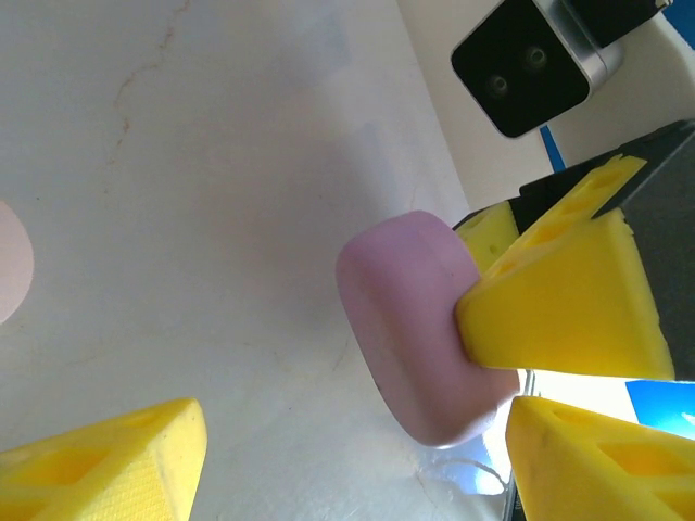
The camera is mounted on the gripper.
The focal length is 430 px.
From the camera's viewpoint, the farther of the pale pink oval case near (9,262) and pixel (431,479) is pixel (431,479).
The distance from the camera to pixel (148,385) is 0.138 meters.
From the camera's viewpoint, the farther of pixel (310,481) and the light purple oval charging case near (418,327) is pixel (310,481).
Looking through the camera, pixel (289,205) is about 0.238 meters away.
The depth at pixel (37,228) is 0.123 meters.
The estimated depth of pixel (229,420) from the camera is 0.161 meters.
Pixel (538,30) has a depth from the camera of 0.132 meters.
The distance from the light purple oval charging case near (418,327) to the pale pink oval case near (9,262) is 0.092 meters.
